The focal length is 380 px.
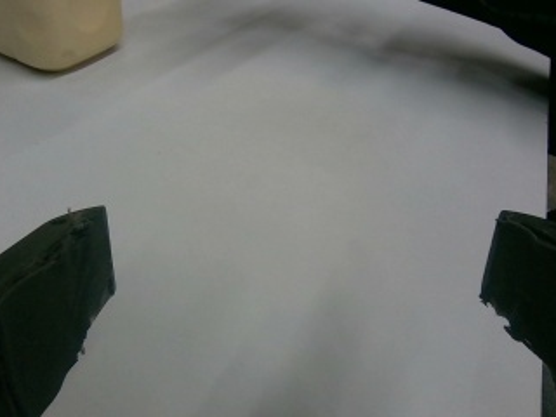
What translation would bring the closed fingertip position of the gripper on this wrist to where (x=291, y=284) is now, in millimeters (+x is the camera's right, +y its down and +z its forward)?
(1, 28, 63)

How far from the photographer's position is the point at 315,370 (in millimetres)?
152

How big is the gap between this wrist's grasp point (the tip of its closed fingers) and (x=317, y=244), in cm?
8.4

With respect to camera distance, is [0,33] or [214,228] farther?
[0,33]

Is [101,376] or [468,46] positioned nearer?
[101,376]

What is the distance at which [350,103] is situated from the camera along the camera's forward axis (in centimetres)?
29.7

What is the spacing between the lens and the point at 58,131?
0.713 feet

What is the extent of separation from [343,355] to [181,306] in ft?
0.23

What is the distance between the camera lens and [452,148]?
0.28 m

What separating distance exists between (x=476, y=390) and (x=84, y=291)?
0.524 feet

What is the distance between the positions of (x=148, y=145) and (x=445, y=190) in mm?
188

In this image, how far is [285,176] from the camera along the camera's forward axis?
22.6 centimetres

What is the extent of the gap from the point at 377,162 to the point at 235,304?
142mm

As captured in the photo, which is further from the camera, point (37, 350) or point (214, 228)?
point (214, 228)

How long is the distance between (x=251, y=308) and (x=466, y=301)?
0.11m

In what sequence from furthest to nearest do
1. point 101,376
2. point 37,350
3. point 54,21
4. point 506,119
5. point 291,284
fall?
point 506,119 → point 54,21 → point 291,284 → point 101,376 → point 37,350

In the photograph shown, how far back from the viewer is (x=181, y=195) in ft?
0.66

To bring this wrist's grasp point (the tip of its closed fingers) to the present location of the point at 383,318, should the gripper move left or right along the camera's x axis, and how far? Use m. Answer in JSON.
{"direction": "right", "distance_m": 0.043}

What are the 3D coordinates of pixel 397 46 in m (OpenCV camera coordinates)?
(0.121, -0.166, 0.390)

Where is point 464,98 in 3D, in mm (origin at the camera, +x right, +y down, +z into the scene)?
(164, -97, 338)

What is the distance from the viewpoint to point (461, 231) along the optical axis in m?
0.22

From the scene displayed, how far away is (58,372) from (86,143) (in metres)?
0.18

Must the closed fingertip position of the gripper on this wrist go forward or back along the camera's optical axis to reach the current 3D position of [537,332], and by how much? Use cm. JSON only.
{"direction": "back", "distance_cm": 3.9}

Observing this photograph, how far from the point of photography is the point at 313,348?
158 millimetres

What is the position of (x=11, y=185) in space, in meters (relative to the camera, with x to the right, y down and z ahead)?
(-0.135, -0.012, 0.184)

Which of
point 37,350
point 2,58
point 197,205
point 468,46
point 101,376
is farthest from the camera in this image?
point 468,46

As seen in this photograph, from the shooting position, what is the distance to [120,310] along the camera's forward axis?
15.3 cm
